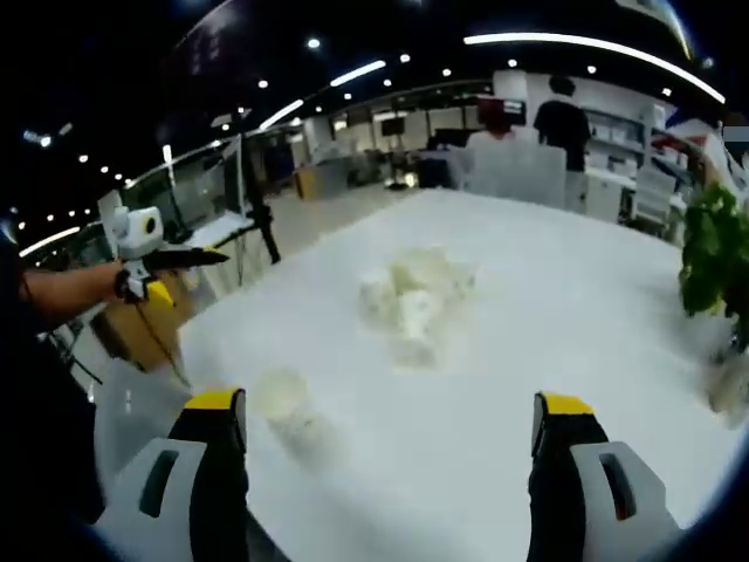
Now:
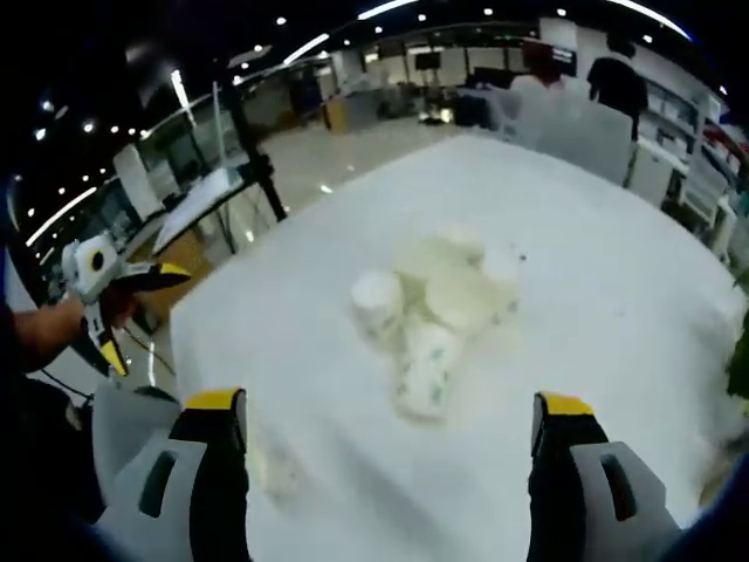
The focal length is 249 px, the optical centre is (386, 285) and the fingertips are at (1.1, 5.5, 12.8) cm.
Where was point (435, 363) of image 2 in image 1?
[422, 312]
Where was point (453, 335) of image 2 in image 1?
[432, 293]
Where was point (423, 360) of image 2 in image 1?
[412, 310]
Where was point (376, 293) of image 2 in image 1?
[376, 277]
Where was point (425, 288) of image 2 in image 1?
[409, 270]
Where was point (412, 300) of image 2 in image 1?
[402, 286]
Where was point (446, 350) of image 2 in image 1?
[429, 303]
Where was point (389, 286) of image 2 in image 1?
[384, 273]
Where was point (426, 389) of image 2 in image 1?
[418, 324]
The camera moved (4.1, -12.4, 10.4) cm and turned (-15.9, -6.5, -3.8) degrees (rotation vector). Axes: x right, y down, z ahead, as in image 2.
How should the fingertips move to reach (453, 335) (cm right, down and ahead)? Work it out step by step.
Match in image 1: (432, 293)
Lens distortion: small
Without the rotation = (432, 293) rotated by (15.9, 6.5, 3.8) degrees = (466, 226)
Parallax in y = 226 - 335 = -109 px
Pixels from centre = 226 - 285 = -59 px
Depth = (focal length * move down - pixels from centre * move ahead) / parallax = (249 * (-12.4) - (-59) * 10.4) / (-109) = (-3087.6 - (-613.6)) / (-109) = -2474 / (-109) = 22.7 cm
Right of the camera ~ 6.4 cm
Down from the camera ~ 4.8 cm
Offset = (right, down, depth) - fingertips = (6.4, 4.8, 22.7) - (1.1, 5.5, 12.8) = (5.3, -0.7, 9.9) cm
Would closing now pinch that exact spot? no
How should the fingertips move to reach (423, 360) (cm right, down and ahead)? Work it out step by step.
Match in image 1: (412, 310)
Lens distortion: small
Without the rotation = (412, 310) rotated by (15.9, 6.5, 3.8) degrees = (442, 243)
Parallax in y = 243 - 360 = -117 px
Pixels from centre = 243 - 285 = -42 px
Depth = (focal length * move down - pixels from centre * move ahead) / parallax = (249 * (-12.4) - (-42) * 10.4) / (-117) = (-3087.6 - (-436.8)) / (-117) = -2650.8 / (-117) = 22.7 cm
Right of the camera ~ 3.5 cm
Down from the camera ~ 7.1 cm
Offset = (right, down, depth) - fingertips = (3.5, 7.1, 22.7) - (1.1, 5.5, 12.8) = (2.4, 1.6, 9.9) cm
Would closing now pinch that exact spot? no
